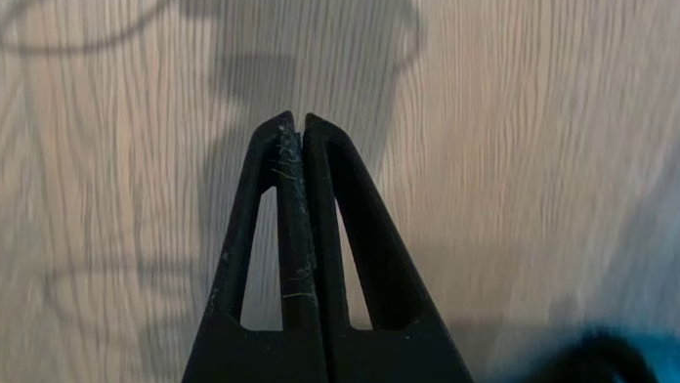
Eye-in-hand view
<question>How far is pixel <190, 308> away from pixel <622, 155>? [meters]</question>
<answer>Approximately 0.357 meters.</answer>
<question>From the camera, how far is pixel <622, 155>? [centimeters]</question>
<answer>Depth: 51.1 centimeters.</answer>
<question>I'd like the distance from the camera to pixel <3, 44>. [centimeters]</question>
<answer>Its depth is about 39.0 centimeters.</answer>
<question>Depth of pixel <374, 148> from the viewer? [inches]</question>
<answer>Somewhere near 18.8 inches.</answer>
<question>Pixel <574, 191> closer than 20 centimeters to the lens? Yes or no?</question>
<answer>no</answer>
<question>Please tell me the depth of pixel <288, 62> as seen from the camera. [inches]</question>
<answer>16.9 inches from the camera.</answer>
